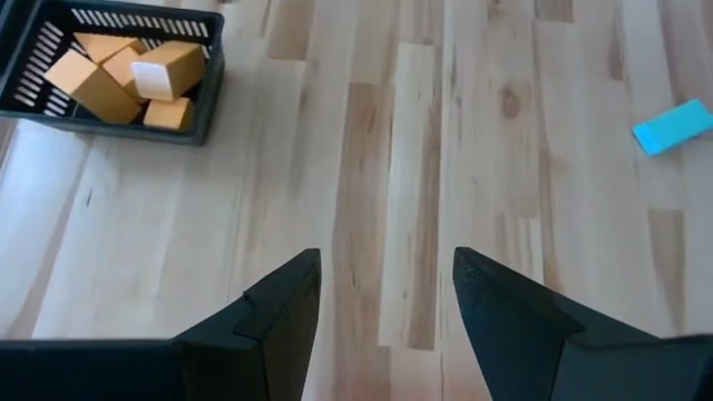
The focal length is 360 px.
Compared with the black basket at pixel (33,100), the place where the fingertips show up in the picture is lower.
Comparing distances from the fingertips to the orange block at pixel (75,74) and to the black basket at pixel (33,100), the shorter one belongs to the orange block.
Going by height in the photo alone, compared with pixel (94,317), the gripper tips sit higher.
